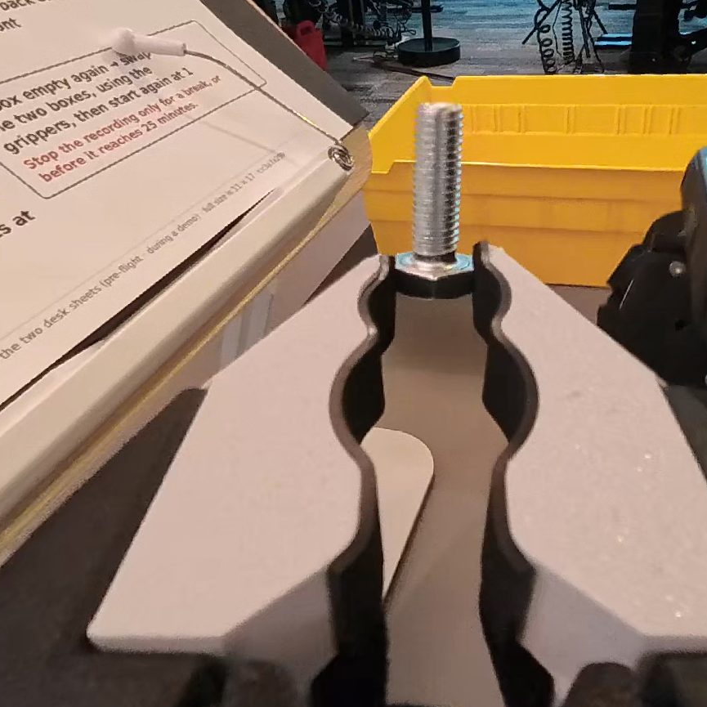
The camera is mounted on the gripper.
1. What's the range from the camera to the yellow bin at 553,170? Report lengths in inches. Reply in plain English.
The yellow bin at 553,170 is at a depth of 16.6 inches.
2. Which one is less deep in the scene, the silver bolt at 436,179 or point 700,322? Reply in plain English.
Of the silver bolt at 436,179 and point 700,322, nearest the camera position is the silver bolt at 436,179.
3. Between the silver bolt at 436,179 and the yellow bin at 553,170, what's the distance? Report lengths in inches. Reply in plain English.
Straight-line distance, the silver bolt at 436,179 to the yellow bin at 553,170: 13.1 inches.
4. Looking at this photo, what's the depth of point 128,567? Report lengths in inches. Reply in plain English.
The range from the camera to point 128,567 is 2.9 inches.
